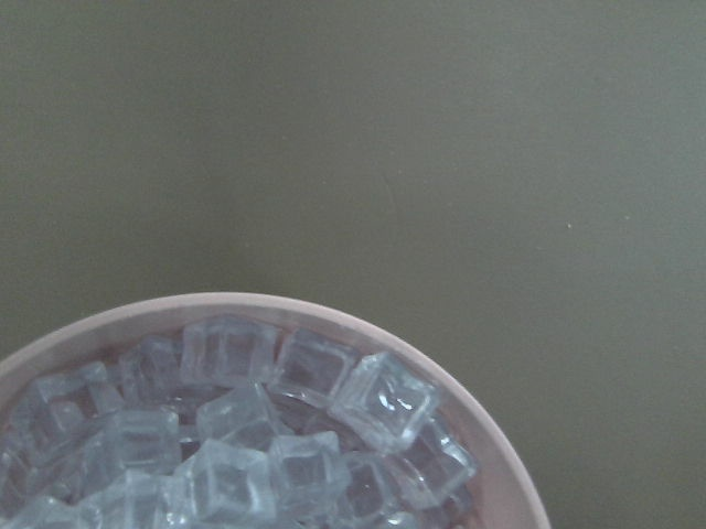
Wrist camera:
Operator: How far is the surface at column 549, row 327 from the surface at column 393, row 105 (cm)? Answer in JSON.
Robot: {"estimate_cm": 13.7}
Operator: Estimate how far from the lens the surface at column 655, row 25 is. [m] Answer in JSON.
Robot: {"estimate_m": 0.283}
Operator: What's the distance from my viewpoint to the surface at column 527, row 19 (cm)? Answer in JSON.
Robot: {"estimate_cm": 27.4}
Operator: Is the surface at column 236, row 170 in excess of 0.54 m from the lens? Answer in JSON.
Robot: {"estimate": false}
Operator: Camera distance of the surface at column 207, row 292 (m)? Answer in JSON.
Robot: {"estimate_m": 0.241}
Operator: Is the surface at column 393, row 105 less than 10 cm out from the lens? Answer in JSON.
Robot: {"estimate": false}
